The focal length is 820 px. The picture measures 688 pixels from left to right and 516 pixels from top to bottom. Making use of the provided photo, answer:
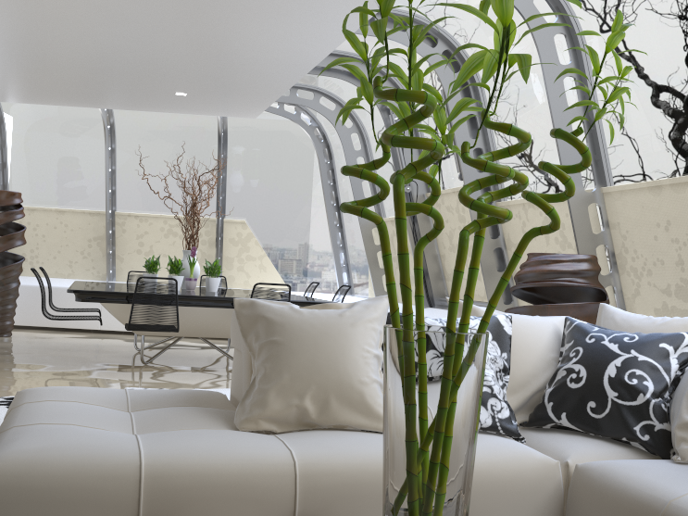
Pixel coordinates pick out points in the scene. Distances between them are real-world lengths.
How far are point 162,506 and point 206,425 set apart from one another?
55 centimetres

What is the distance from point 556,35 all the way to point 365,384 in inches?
153

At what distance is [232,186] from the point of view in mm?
11678

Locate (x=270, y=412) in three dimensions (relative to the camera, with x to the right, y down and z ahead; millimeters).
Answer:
(-254, 537, 2837)

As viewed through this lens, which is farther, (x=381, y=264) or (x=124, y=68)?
(x=381, y=264)

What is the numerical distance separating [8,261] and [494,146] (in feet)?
21.6

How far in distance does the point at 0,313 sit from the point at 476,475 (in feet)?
29.0

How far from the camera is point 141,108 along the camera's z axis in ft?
32.9

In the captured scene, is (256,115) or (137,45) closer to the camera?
(137,45)

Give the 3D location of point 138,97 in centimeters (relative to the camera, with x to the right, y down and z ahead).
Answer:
(-234, -182, 937)

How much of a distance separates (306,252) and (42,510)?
32.1ft

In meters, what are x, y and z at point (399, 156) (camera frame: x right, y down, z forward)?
(0.57, -1.05, 8.47)

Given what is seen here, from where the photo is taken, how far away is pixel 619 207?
5.56 metres

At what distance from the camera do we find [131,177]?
1159 cm

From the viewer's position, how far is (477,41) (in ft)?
22.2

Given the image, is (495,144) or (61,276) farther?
(61,276)

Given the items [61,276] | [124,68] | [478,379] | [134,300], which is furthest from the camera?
[61,276]

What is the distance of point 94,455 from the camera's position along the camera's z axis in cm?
235

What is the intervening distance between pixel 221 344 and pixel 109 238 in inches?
91.1

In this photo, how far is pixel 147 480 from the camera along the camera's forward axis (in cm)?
233

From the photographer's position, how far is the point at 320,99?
10316 millimetres

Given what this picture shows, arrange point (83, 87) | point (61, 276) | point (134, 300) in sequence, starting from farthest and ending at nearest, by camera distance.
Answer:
point (61, 276)
point (83, 87)
point (134, 300)

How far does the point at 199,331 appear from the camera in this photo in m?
8.11
